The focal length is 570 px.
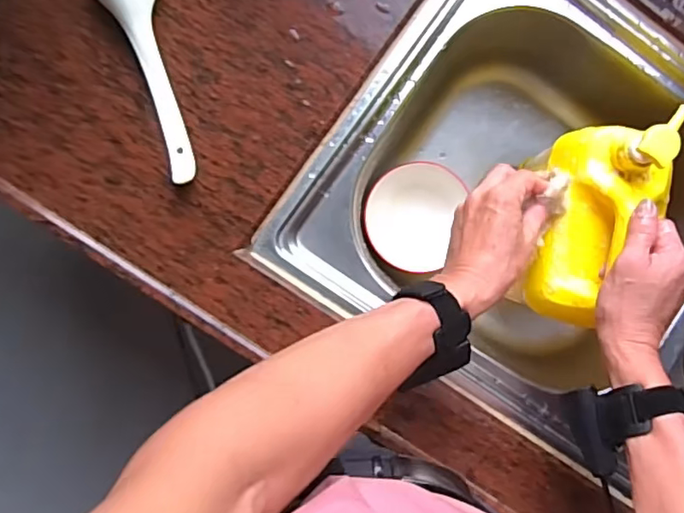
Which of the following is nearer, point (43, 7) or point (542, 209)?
point (542, 209)

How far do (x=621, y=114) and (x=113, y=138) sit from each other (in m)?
0.576

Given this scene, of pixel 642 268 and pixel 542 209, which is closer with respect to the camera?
pixel 642 268

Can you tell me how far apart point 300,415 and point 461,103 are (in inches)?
20.07

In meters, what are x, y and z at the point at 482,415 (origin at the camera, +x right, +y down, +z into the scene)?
(0.137, 0.151, 0.540)

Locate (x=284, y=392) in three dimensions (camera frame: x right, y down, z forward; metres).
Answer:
(-0.028, 0.076, 0.344)

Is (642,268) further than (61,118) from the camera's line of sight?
No

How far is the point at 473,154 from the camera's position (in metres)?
0.736

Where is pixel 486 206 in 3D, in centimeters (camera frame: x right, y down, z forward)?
(12.1, -4.2, 46.2)

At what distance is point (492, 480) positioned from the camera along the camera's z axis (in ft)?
1.781

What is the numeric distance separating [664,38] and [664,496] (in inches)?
16.95

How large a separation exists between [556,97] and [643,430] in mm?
477

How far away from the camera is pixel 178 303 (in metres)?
0.558

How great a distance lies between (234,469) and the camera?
0.314 meters

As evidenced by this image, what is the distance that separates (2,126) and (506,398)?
1.679 feet

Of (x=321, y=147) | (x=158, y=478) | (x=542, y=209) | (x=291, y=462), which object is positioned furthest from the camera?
(x=321, y=147)

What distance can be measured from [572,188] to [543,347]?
0.234m

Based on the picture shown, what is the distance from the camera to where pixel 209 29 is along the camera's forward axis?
0.552 metres

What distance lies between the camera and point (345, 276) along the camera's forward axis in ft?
1.931

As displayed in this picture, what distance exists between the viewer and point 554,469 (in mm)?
532

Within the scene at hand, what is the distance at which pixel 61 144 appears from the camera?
56.8 cm

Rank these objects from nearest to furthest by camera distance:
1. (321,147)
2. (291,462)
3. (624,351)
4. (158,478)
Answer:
1. (158,478)
2. (291,462)
3. (624,351)
4. (321,147)

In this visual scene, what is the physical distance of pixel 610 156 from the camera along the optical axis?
1.570 ft
